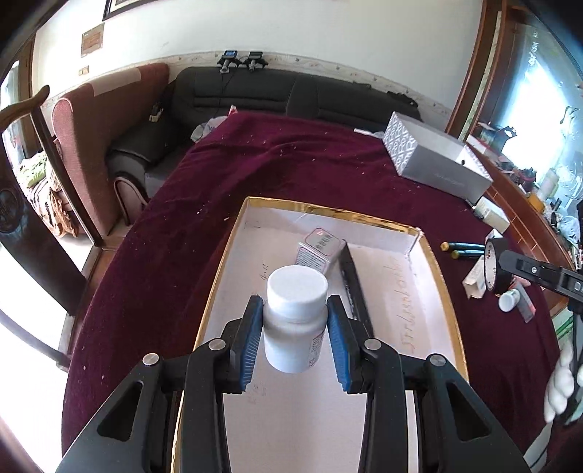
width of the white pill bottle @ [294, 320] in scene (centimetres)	3.0
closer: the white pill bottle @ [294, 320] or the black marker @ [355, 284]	white pill bottle
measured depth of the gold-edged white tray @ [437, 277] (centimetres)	20.4
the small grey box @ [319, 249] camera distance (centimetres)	19.0
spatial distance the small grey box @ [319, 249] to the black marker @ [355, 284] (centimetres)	5.6
